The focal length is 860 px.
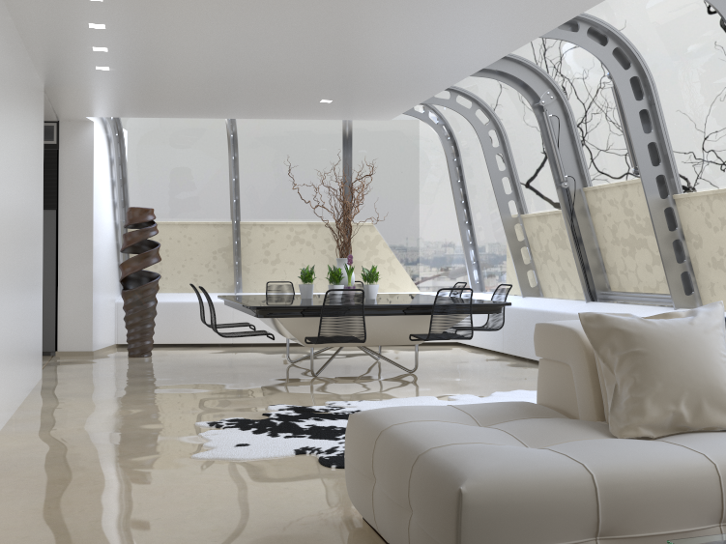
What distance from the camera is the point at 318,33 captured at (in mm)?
6592

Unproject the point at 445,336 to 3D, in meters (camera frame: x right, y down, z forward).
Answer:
(0.74, 0.58, 7.65)

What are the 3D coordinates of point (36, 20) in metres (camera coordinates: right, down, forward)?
(-2.38, -1.84, 6.36)

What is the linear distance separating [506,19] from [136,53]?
3163mm

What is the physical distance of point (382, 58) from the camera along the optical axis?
7361 mm

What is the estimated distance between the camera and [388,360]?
29.6ft

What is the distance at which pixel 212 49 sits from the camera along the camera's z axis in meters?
7.14

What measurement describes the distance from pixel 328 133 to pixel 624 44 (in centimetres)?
519

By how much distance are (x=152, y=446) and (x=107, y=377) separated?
358cm

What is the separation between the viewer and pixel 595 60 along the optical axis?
782cm

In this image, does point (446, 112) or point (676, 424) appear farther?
point (446, 112)

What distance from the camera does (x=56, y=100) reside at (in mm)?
9459

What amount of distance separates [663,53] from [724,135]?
891 mm

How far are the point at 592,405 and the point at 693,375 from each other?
493 millimetres

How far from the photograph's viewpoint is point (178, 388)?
25.8 feet

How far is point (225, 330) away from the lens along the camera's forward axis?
11.8 metres

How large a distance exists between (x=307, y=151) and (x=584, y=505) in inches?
378

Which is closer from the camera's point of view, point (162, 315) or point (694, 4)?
point (694, 4)

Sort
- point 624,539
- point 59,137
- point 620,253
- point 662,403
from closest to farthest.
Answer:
1. point 624,539
2. point 662,403
3. point 620,253
4. point 59,137

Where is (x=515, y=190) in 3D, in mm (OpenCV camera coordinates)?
(1868, -993, 10381)

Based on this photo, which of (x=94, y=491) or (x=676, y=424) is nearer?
(x=676, y=424)

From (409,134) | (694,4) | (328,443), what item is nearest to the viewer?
(328,443)

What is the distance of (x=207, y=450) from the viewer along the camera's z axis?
5221 millimetres
